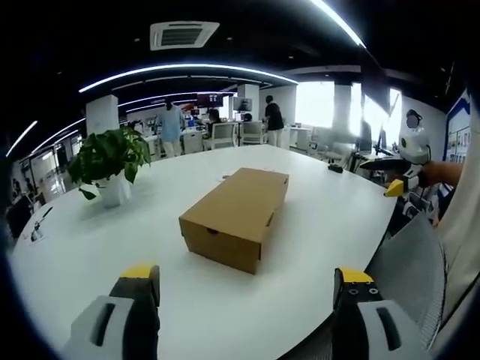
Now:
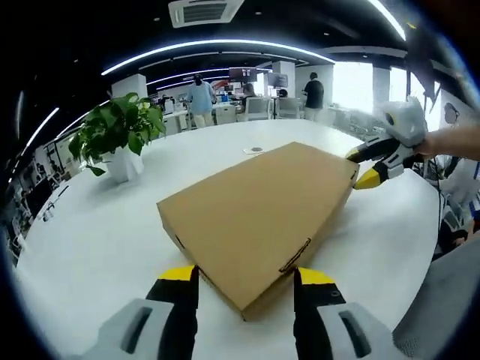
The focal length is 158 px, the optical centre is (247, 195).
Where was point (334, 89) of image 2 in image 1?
[296, 109]
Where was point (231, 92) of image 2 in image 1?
[197, 116]
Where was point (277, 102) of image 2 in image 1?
[241, 126]
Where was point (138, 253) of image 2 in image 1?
[148, 260]
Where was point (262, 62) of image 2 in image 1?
[228, 86]
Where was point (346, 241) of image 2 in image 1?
[298, 236]
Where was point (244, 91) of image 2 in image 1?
[210, 117]
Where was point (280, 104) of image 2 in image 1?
[244, 128]
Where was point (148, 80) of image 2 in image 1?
[119, 102]
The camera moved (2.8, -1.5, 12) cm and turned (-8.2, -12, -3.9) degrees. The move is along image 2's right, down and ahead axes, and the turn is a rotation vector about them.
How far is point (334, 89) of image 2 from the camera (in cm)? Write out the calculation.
Same point in image 1: (296, 109)
Lens distortion: too large to triangulate
Depth ≈ 363.5 cm
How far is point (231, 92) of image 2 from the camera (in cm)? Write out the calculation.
Same point in image 1: (197, 116)
Lens distortion: too large to triangulate
Depth ≈ 506.0 cm
